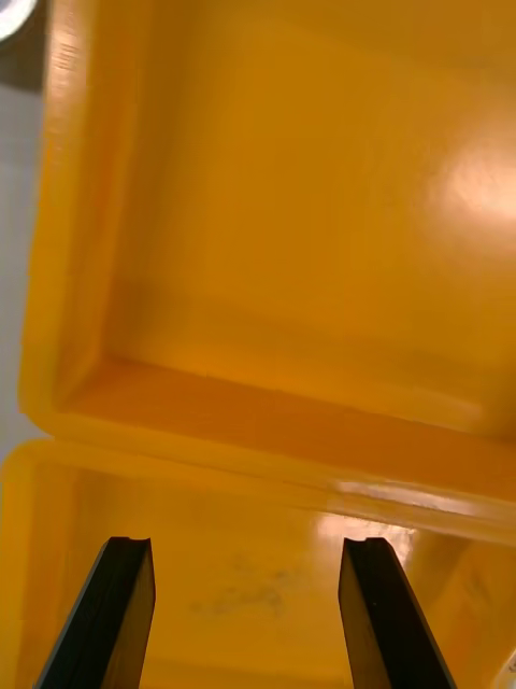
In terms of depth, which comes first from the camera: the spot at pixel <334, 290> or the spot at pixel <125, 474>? the spot at pixel <125, 474>
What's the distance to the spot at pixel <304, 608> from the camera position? about 342 mm
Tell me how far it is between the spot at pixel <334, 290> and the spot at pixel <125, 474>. about 155 mm
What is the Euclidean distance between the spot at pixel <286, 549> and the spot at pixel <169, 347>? about 181 mm
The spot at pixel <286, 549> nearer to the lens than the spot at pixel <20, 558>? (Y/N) N
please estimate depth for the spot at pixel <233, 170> about 229 mm
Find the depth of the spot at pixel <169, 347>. about 262 mm
